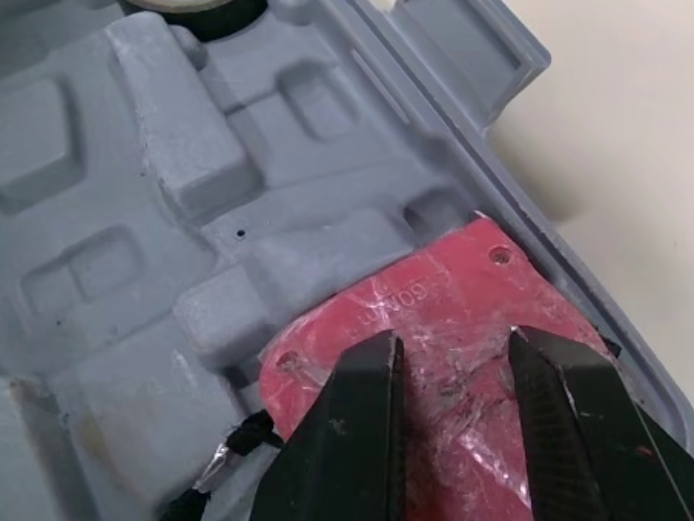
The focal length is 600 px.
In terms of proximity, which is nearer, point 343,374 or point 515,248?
point 343,374

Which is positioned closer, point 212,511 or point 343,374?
point 343,374

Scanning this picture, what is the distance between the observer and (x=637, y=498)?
0.06 m

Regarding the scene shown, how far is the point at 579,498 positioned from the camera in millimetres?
62

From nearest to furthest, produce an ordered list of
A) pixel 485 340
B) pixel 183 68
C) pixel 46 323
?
pixel 485 340
pixel 46 323
pixel 183 68

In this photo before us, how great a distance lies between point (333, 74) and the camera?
0.477 ft

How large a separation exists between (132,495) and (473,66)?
4.18 inches

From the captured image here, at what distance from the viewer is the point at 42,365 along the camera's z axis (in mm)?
121

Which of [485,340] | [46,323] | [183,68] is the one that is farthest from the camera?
[183,68]

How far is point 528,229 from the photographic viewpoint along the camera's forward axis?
0.12 metres

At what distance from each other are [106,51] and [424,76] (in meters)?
0.08

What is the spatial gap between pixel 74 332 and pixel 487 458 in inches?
3.32

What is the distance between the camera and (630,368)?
4.10 inches

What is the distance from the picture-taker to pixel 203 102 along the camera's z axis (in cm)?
14.4

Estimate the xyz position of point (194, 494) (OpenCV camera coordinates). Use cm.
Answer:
(-2.7, 4.2, 10.8)

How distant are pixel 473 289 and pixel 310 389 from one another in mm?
34

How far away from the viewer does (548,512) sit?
0.240ft

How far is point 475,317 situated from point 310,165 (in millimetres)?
54

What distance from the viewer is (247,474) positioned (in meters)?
0.11

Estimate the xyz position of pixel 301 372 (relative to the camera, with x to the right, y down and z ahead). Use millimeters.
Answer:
(-8, 19, 105)

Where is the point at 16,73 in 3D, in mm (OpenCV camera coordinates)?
(-79, -45, 156)

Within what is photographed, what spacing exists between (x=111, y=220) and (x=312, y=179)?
0.04m
